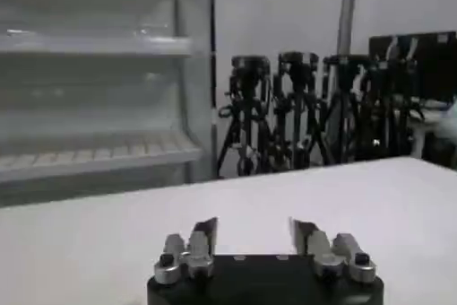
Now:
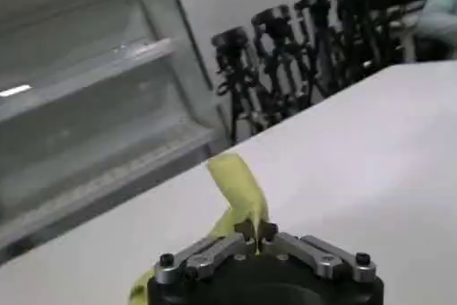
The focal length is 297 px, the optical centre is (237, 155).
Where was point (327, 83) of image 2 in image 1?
[331, 146]
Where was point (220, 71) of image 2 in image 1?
[230, 93]
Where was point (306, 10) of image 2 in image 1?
[333, 67]
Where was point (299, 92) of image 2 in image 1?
[300, 144]
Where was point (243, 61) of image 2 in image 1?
[256, 92]
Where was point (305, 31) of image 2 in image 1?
[325, 87]
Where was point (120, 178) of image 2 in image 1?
[78, 163]
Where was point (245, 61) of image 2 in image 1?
[258, 92]
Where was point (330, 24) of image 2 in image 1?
[352, 90]
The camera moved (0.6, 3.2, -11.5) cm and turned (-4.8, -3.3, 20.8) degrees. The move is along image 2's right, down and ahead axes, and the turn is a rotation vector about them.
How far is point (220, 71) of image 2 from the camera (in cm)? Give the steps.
Same point in image 1: (230, 93)
Lens distortion: small
Without the rotation = (230, 93) rotated by (4.8, 3.3, -20.8) degrees = (220, 71)
Shift in x = 220 - 220 = 0 px, too small to triangulate
Depth ≈ 138.0 cm
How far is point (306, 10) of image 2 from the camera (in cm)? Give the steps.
Same point in image 1: (333, 67)
Lens distortion: small
Without the rotation = (333, 67) rotated by (4.8, 3.3, -20.8) degrees = (311, 4)
Shift in y = 4 - 10 = -6 px, too small to triangulate
Depth ≈ 158.7 cm
